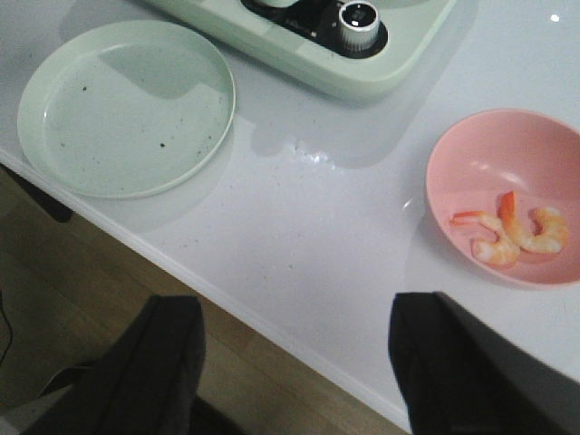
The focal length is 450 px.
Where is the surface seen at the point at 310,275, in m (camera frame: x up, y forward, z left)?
(-0.052, 0.342, -0.018)

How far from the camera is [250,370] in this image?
1.068 metres

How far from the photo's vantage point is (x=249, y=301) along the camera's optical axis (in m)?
0.333

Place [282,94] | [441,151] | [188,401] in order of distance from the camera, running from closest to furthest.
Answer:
1. [188,401]
2. [441,151]
3. [282,94]

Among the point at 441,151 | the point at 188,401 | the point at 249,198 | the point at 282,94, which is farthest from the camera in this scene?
the point at 282,94

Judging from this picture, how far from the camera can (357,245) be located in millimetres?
352

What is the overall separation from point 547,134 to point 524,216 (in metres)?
0.064

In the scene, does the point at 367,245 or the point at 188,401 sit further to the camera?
the point at 367,245

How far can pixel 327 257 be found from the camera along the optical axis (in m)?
0.347

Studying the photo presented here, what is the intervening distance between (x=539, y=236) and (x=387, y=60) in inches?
6.93

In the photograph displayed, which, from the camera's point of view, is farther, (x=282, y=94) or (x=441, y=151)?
(x=282, y=94)

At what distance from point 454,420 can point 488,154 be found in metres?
0.316

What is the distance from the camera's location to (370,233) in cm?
35.6

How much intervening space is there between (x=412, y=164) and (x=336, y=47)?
0.382ft

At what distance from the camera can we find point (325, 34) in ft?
1.189

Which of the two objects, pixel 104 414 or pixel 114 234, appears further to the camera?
pixel 114 234

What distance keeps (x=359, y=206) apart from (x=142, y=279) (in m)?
0.893

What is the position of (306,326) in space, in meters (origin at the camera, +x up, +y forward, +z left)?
(-0.087, 0.325, -0.014)

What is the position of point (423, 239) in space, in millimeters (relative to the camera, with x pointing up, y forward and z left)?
(-26, 354, -108)

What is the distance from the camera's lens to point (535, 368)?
0.259ft

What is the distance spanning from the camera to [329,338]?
0.322 meters

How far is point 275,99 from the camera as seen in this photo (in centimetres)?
41.1

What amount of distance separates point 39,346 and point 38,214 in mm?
353
